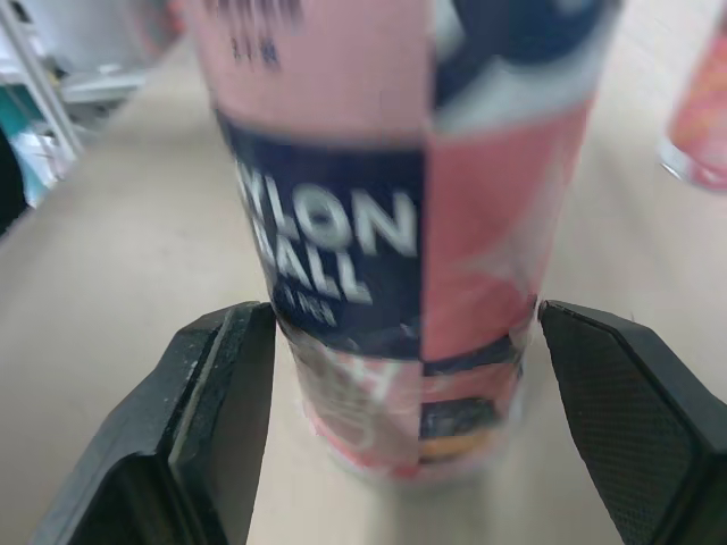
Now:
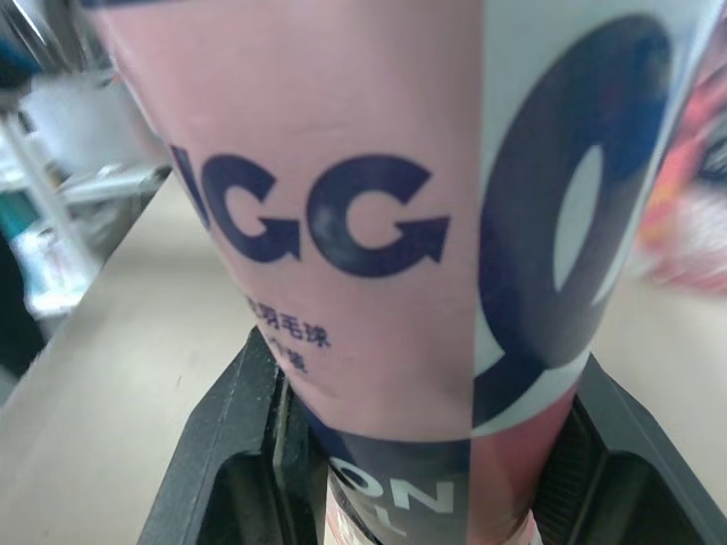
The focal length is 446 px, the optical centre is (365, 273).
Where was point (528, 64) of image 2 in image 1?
out of view
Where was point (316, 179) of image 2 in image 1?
out of view
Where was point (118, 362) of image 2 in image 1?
[105, 232]
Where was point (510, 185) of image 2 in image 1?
out of view
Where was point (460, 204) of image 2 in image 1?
out of view
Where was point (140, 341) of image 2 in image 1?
[129, 213]
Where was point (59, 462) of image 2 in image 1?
[41, 321]
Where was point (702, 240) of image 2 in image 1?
out of view
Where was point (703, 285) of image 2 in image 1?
out of view
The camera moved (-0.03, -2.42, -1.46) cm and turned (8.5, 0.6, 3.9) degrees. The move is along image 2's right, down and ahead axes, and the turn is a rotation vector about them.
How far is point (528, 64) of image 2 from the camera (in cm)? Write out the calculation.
Match in image 1: out of view, so can't triangulate
Depth by eye ~ 3.2 cm
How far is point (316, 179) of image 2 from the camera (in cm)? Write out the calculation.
Match in image 1: out of view, so can't triangulate
Depth by eye ~ 3.8 cm
